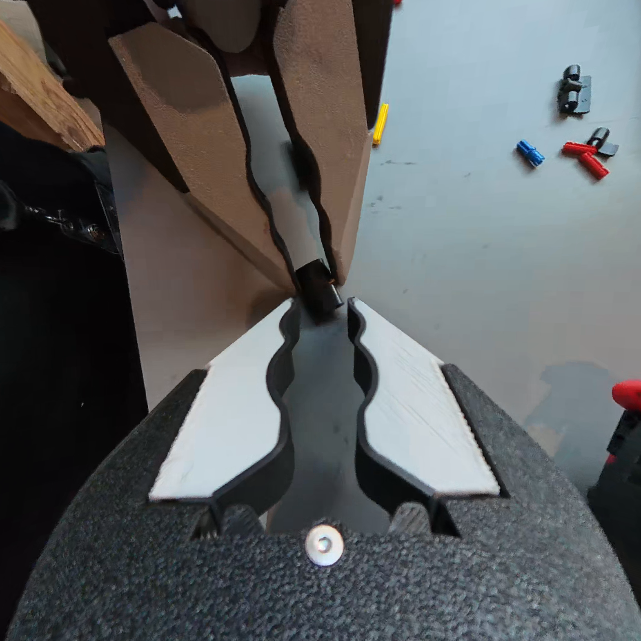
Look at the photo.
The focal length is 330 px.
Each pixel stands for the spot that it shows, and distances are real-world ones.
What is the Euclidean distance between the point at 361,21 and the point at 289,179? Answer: around 85mm
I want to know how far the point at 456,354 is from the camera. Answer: around 152mm
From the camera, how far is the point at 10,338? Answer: around 129mm
